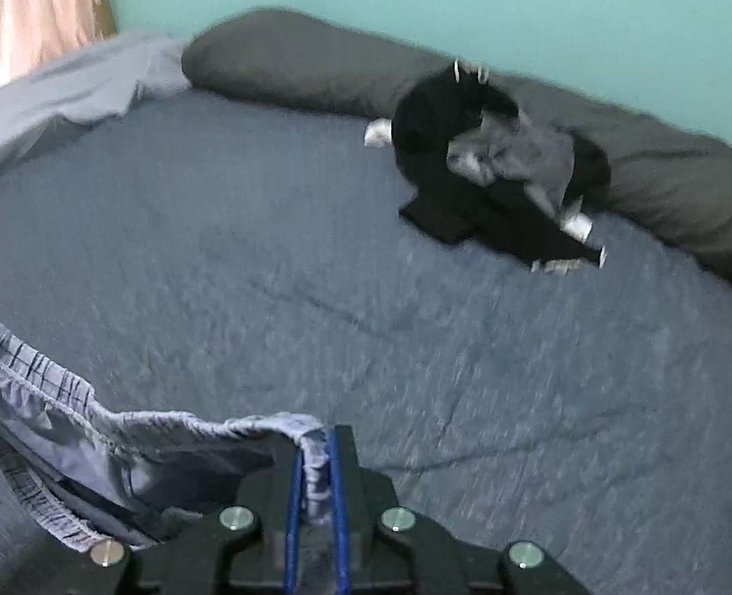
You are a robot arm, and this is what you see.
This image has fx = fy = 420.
Depth reading at the point at 358,234 (inches)?
26.1 inches

Please report the distance between the lens and the point at 392,102. Give it in inches.
35.6 inches

Need the farther of the point at 276,50 and the point at 536,231 from the camera.
The point at 276,50

Give me the range from the camera to the point at 285,151. Give it in inches.
33.4 inches

From the viewpoint of this shot, is the point at 227,554 under 1 inch away? True or false?
False

